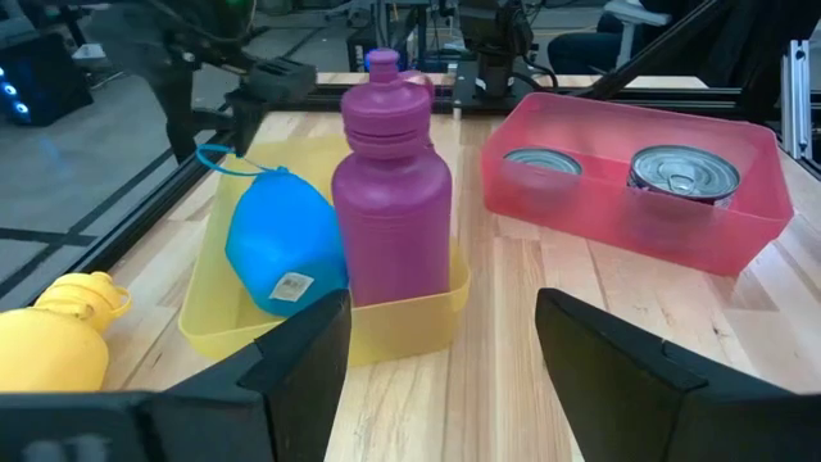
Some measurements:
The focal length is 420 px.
* **wrist cam up-down from the tool axis to the yellow bottle at (53, 344):** Down 0.096 m.
* **lateral gap from the gripper to the purple bottle at (391, 177):** Left 0.023 m.
* **sideways move to the small tin can at (683, 172):** Right 0.229 m.
